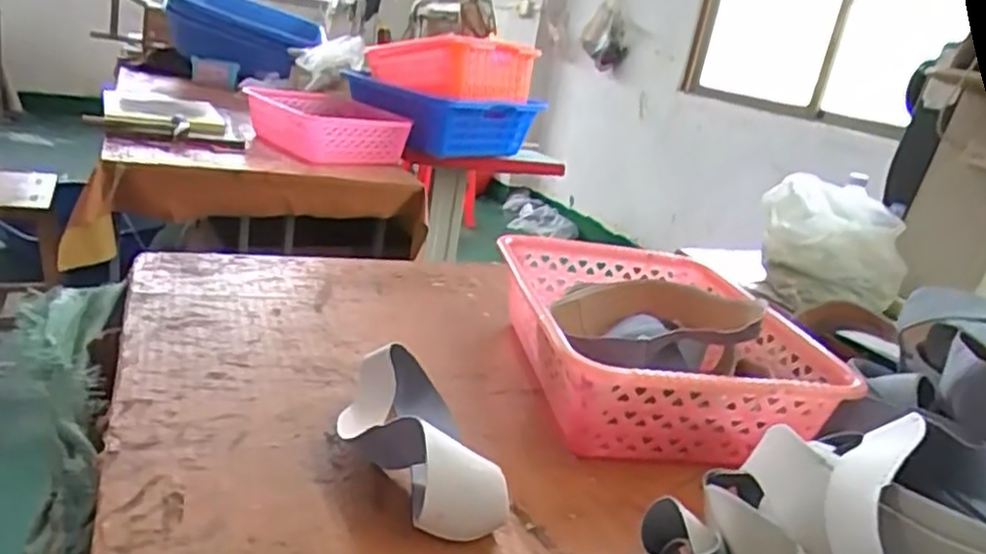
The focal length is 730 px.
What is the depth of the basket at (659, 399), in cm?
88.5
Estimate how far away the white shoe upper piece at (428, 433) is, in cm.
66.1
